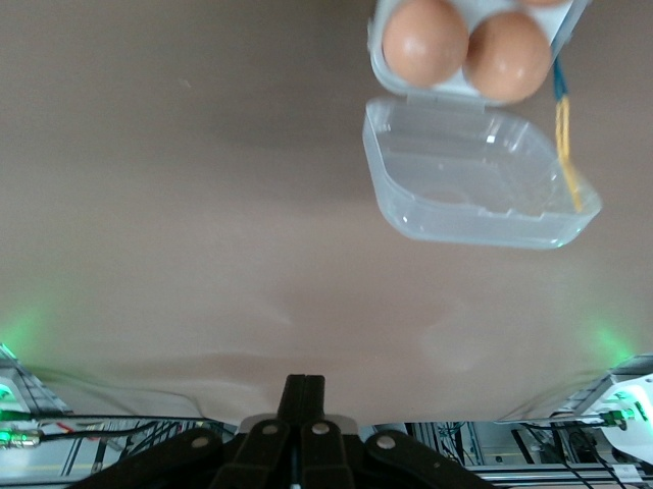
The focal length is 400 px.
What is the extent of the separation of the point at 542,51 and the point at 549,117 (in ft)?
0.35

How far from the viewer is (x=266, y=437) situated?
0.11 metres

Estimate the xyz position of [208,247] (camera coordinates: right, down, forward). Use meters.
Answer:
(-0.111, -0.002, 0.362)

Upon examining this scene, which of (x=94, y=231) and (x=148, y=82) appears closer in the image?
(x=148, y=82)

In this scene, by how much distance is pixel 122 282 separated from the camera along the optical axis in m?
0.39

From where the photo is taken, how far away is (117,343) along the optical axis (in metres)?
0.47

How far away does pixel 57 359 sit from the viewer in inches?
19.23

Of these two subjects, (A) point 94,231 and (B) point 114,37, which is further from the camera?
(A) point 94,231

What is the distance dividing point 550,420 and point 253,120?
847 millimetres

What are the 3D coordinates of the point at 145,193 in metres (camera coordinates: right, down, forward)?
(-0.146, -0.044, 0.313)

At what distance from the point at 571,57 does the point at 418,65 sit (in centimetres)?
12.8

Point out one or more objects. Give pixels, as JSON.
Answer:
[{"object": "yellow-and-blue cord", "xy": [564, 143]}, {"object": "lid", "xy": [479, 183]}]

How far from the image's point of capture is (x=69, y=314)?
422mm

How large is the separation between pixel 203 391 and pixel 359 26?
0.54 metres

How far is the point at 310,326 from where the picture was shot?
47.2 centimetres

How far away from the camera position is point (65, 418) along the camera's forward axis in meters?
0.62

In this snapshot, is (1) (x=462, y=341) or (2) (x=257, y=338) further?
(1) (x=462, y=341)

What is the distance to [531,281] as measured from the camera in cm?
43.3
